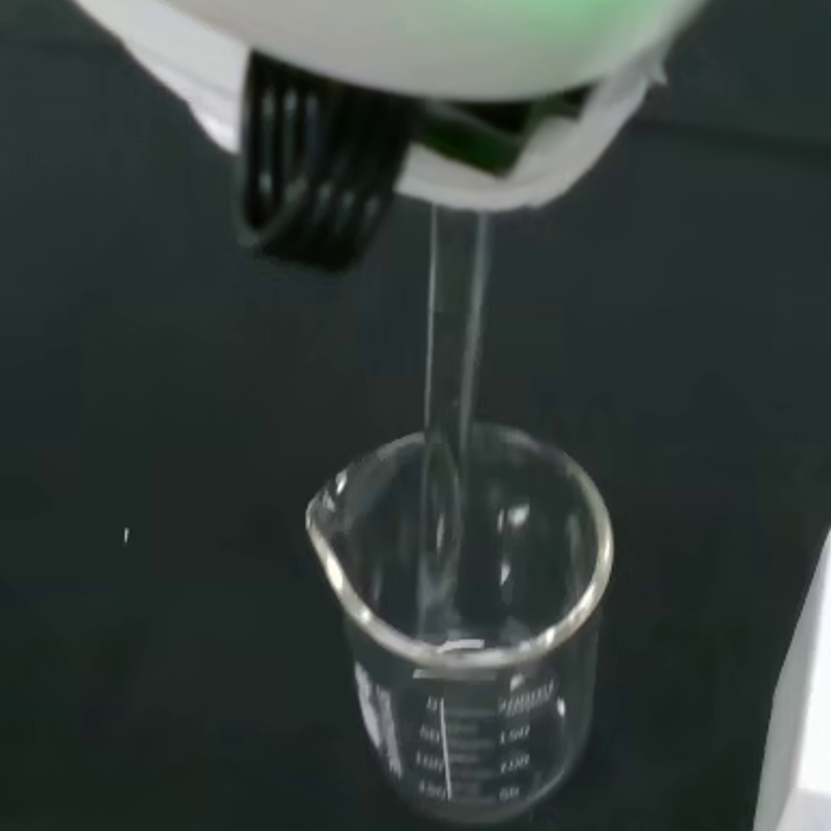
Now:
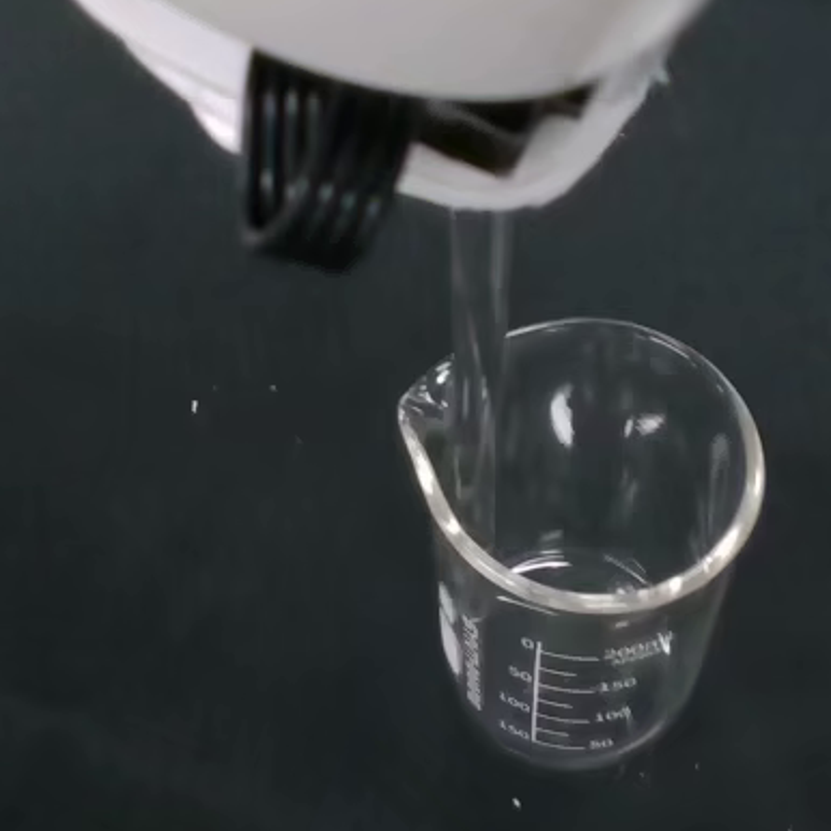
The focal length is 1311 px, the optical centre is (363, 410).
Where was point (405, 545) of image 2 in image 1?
[327, 640]
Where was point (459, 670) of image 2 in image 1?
[379, 742]
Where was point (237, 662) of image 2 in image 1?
[184, 760]
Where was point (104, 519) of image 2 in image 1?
[52, 645]
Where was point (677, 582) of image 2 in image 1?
[551, 634]
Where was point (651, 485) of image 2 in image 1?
[528, 562]
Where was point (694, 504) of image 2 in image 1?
[563, 577]
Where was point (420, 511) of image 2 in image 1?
[332, 604]
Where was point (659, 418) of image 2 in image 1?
[525, 508]
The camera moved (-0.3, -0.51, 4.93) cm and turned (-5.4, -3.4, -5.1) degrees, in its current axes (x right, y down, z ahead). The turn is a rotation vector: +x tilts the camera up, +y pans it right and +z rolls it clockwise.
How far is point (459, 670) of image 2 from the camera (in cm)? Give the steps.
Match in image 1: (379, 742)
Lens distortion: small
Without the rotation = (379, 742) rotated by (5.4, 3.4, 5.1) degrees = (432, 617)
Shift in y = 617 - 670 = -53 px
Pixels from centre = 617 - 410 = 207 px
Depth = (focal length * move down - pixels from centre * move ahead) / shift = (1311 * (-0.51) - 207 * 4.93) / (-53) = (-668.61 - 1020.51) / (-53) = -1689.12 / (-53) = 31.9 cm
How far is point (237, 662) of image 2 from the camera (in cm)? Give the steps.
Match in image 1: (184, 760)
Lens distortion: small
Without the rotation = (184, 760) rotated by (5.4, 3.4, 5.1) degrees = (241, 615)
Shift in y = 615 - 662 = -47 px
Pixels from centre = 615 - 410 = 205 px
Depth = (focal length * move down - pixels from centre * move ahead) / shift = (1311 * (-0.51) - 205 * 4.93) / (-47) = (-668.61 - 1010.65) / (-47) = -1679.26 / (-47) = 35.7 cm
